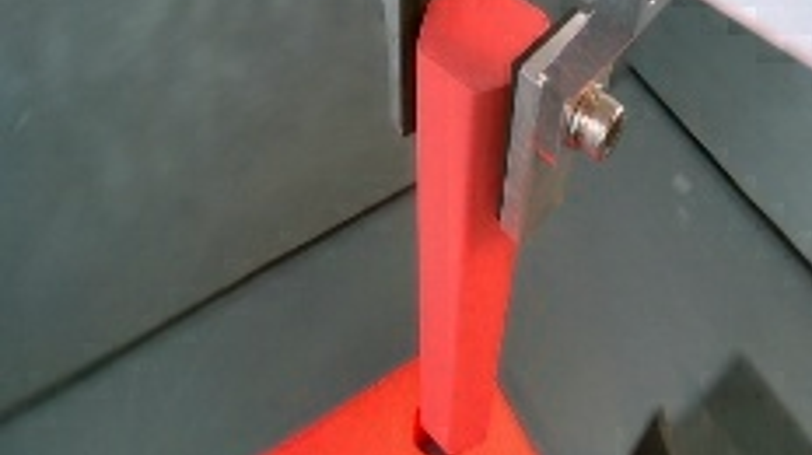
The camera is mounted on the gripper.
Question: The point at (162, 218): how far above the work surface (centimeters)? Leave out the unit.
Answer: 4.9

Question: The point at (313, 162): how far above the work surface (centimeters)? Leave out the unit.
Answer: 4.1

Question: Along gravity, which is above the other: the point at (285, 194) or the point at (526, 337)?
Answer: point at (285, 194)

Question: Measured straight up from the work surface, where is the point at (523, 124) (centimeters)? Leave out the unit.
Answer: 28.8

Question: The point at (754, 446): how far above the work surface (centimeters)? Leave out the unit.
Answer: 1.6

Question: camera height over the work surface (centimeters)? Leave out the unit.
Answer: 37.1

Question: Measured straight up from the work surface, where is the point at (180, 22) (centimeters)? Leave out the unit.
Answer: 12.3

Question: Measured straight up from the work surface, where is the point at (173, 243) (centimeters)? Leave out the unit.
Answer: 3.8

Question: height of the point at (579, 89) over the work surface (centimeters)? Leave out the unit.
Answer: 29.7

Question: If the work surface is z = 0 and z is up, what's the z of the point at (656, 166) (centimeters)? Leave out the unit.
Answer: 0.0

